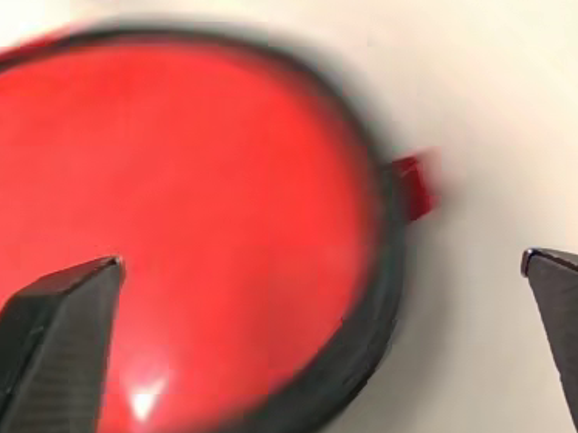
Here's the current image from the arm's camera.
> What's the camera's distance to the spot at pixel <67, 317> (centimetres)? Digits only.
7.6
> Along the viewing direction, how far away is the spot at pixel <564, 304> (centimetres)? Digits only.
9.4
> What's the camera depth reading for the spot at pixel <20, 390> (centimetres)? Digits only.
6.3
